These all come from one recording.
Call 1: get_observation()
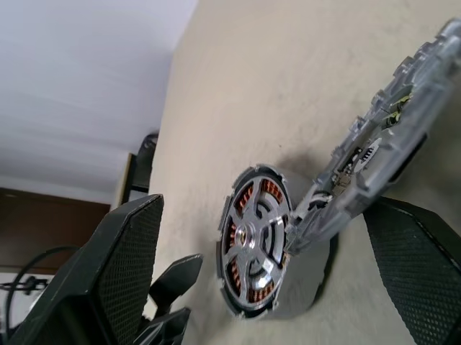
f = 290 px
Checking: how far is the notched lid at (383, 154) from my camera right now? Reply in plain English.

The notched lid at (383, 154) lies at roughly 79 mm from the camera.

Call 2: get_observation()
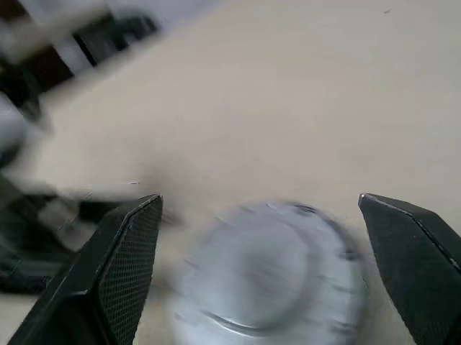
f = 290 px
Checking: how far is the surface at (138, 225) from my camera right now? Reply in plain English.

The surface at (138, 225) is at a depth of 77 mm.

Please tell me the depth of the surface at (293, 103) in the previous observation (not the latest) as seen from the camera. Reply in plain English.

The surface at (293, 103) in the previous observation (not the latest) appears at a camera distance of 208 mm.

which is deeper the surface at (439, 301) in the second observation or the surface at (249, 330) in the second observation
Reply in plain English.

Of the surface at (439, 301) in the second observation and the surface at (249, 330) in the second observation, the more distant from the viewpoint is the surface at (249, 330) in the second observation.

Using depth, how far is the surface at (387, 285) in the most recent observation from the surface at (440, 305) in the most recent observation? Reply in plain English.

distance from the surface at (387, 285) in the most recent observation to the surface at (440, 305) in the most recent observation is roughly 22 mm

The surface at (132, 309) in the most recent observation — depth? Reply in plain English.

The surface at (132, 309) in the most recent observation is at a depth of 72 mm.

